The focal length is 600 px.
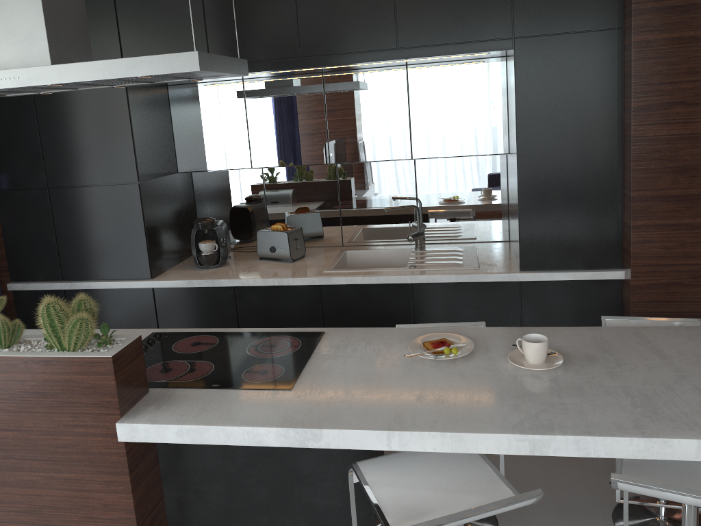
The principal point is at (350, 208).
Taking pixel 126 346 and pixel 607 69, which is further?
pixel 607 69

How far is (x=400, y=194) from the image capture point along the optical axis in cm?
382

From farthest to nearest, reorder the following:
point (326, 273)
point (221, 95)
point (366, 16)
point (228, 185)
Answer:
point (228, 185), point (221, 95), point (326, 273), point (366, 16)

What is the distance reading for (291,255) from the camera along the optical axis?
3.61 m

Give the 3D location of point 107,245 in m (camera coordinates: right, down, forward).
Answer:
(-1.40, 0.21, 3.49)

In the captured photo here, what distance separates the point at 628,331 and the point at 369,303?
138cm

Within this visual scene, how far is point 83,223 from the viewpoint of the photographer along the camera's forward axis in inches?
138

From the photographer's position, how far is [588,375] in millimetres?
1925

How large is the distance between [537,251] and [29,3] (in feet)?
8.03

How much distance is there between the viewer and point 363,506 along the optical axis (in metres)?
1.98

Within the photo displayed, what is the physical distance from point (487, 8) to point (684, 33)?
86cm

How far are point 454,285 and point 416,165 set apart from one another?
91 cm

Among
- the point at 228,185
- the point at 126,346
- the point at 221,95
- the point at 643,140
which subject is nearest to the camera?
the point at 126,346

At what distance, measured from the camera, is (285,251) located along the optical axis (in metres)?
3.61

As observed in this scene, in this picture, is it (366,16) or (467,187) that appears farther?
(467,187)

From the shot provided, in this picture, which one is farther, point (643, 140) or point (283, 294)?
point (283, 294)

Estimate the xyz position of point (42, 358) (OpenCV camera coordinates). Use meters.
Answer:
(-0.96, 0.47, 1.89)

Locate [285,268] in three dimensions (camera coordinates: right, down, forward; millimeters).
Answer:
(-374, 346, 3498)

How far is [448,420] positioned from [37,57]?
1778 millimetres

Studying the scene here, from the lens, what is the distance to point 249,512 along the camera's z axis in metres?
2.06

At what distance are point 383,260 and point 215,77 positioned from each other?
185 centimetres

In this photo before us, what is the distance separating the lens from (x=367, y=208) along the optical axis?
12.7 feet

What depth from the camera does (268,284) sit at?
333 cm
